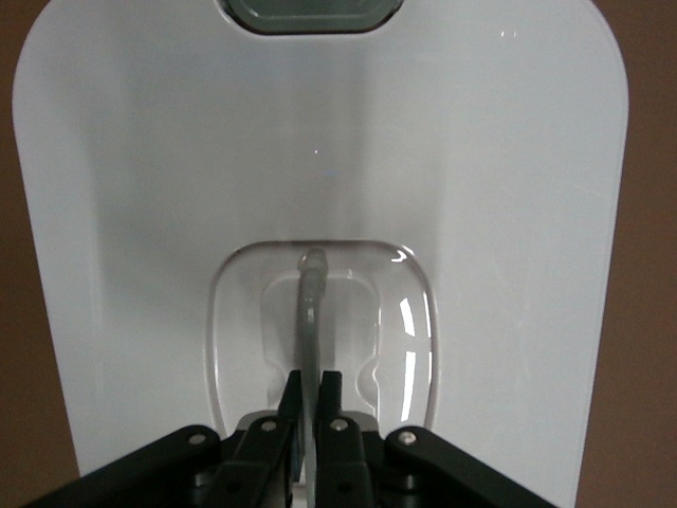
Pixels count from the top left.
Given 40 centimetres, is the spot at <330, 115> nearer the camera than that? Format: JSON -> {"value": true}
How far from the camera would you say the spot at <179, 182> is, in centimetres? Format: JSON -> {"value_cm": 18.8}
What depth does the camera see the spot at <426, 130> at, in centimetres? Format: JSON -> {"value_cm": 18.1}
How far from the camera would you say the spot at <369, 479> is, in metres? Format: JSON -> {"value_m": 0.090}
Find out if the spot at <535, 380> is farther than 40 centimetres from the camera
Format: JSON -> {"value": false}
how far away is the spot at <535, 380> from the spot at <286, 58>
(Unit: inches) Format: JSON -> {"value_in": 7.7}
